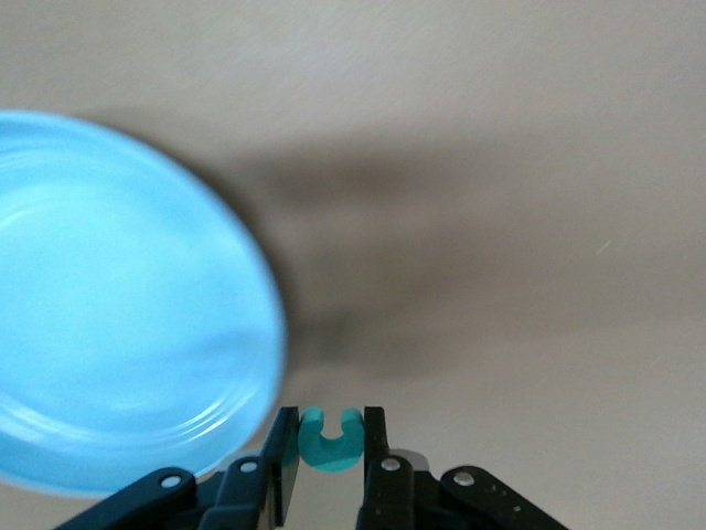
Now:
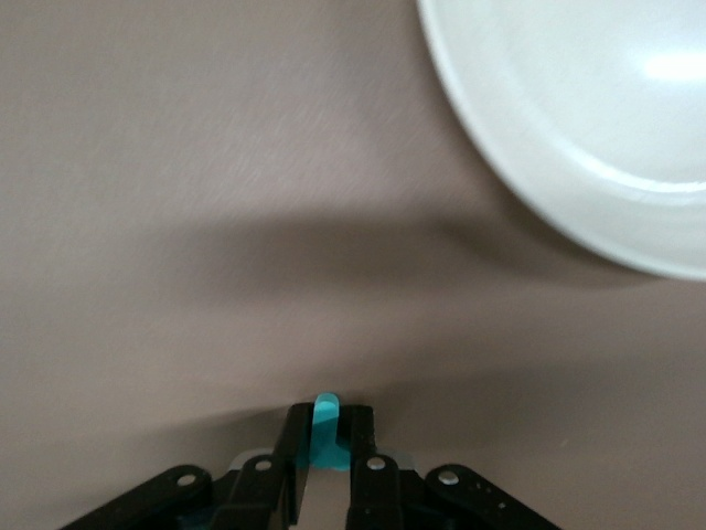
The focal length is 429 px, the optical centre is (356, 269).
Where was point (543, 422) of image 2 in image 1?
out of view
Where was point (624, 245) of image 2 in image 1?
out of view
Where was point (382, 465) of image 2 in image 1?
on the gripper
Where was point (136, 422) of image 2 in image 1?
[597, 58]
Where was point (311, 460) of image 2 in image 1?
on the gripper
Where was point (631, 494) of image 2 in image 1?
out of view
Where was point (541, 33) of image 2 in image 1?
out of view
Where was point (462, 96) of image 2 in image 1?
out of view
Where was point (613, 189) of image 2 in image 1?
out of view
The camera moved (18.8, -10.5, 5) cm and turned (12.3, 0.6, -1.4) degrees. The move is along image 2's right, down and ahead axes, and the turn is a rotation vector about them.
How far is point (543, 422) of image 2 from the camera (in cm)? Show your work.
Match in image 1: out of view, so can't triangulate
Depth by eye: about 16.3 cm
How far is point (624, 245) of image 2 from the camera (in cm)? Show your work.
Match in image 1: out of view, so can't triangulate
Depth by eye: about 13.9 cm
